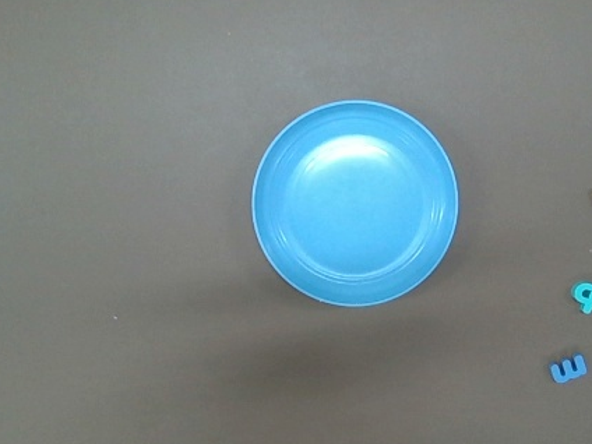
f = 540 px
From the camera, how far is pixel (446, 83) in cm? Pixel (446, 83) is at a depth of 52.6 cm.
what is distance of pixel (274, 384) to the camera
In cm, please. The distance between the lens and pixel (274, 384) is 56.3 cm.
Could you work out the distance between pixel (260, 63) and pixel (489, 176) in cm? The distance separating pixel (260, 63) and pixel (489, 176) is roughly 25.0 cm.
